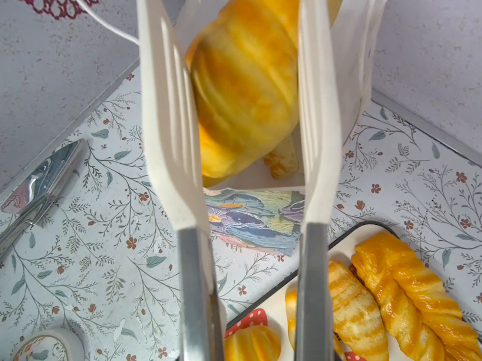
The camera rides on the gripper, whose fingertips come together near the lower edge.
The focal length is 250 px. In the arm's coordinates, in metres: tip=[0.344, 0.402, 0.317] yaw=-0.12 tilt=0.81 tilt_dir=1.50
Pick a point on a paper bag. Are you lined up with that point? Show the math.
Paper bag: at (252, 218)
Spot straight below the gripper: (268, 320)
Gap right in the image ≈ -0.012 m
Gap up in the image ≈ 0.084 m
Image right, in the arm's axes = (cos(yaw), sin(yaw)) = (cos(-0.12), sin(-0.12)) = (0.993, -0.120)
Image up, in the arm's axes = (-sin(yaw), cos(yaw)) = (0.120, 0.993)
Move = gap right × image right + gap up × image up = -0.012 × (0.993, -0.120) + 0.084 × (0.120, 0.993) = (-0.002, 0.085) m
Target = tip + move = (0.344, 0.402) + (-0.002, 0.085) = (0.342, 0.487) m
Length of the move = √((-0.002)² + 0.085²) = 0.085 m
Lined up (within 0.02 m)? 0.085 ≥ 0.02, so no
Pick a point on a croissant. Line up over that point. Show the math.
Croissant: at (244, 83)
Spot straight below the gripper: (268, 320)
Gap right in the image ≈ -0.005 m
Gap up in the image ≈ 0.093 m
Image right, in the arm's axes = (cos(yaw), sin(yaw)) = (cos(-0.12), sin(-0.12)) = (0.993, -0.120)
Image up, in the arm's axes = (-sin(yaw), cos(yaw)) = (0.120, 0.993)
Move = gap right × image right + gap up × image up = -0.005 × (0.993, -0.120) + 0.093 × (0.120, 0.993) = (0.006, 0.093) m
Target = tip + move = (0.344, 0.402) + (0.006, 0.093) = (0.350, 0.495) m
Length of the move = √(0.006² + 0.093²) = 0.093 m
Lined up before moving (within 0.02 m)? 0.093 ≥ 0.02, so no
